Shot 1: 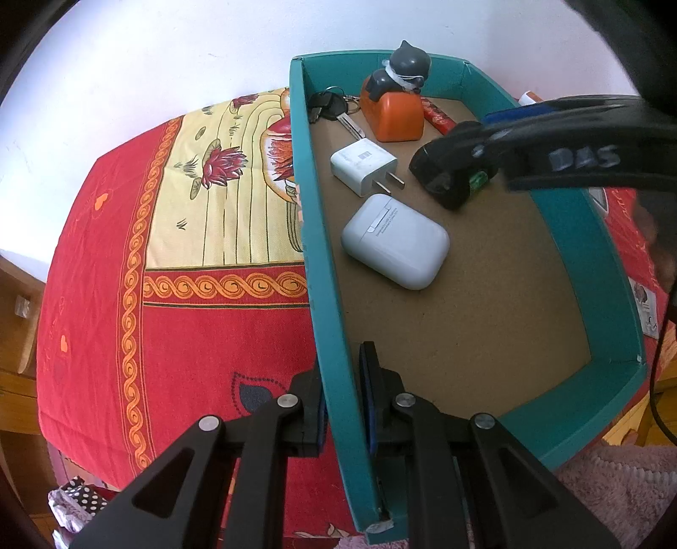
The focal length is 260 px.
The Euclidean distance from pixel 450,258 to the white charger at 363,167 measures 0.078 m.
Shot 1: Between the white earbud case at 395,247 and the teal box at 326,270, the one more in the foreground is the teal box.
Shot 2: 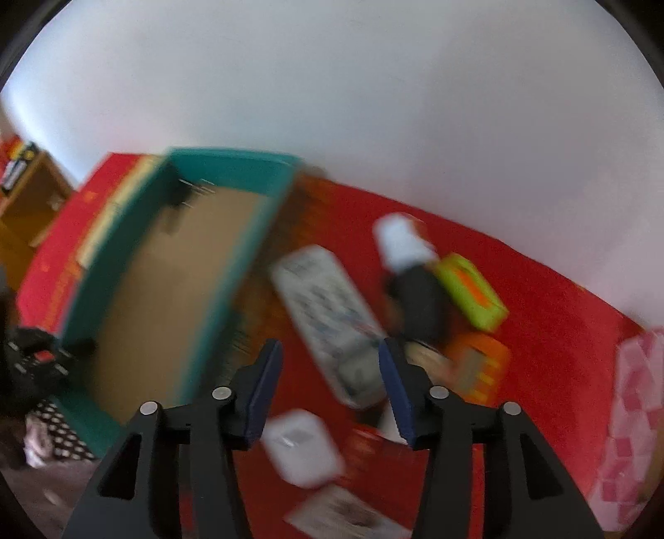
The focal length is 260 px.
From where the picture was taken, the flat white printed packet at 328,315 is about 0.195 m away.
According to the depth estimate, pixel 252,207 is 0.259 m from the camera.
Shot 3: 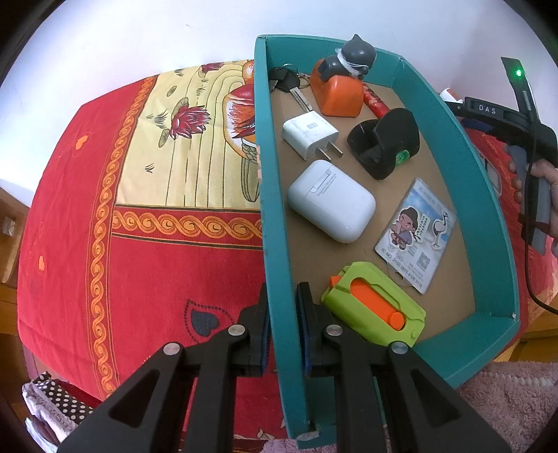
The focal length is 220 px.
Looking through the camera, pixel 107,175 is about 0.154 m away.
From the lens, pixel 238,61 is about 0.218 m away.
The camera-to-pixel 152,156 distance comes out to 0.161 m.
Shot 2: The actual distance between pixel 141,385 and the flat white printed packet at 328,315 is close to 0.191 m.
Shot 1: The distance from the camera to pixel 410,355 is 0.130 m.
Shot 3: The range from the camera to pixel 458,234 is 0.151 m.
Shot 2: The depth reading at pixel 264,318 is 0.207 m.
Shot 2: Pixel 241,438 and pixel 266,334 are 0.142 m apart.
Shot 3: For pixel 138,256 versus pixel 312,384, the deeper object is pixel 138,256.
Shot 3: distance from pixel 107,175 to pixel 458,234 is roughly 0.345 m
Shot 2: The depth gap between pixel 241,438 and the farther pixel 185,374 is 0.073 m.
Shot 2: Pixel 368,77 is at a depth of 0.167 m.
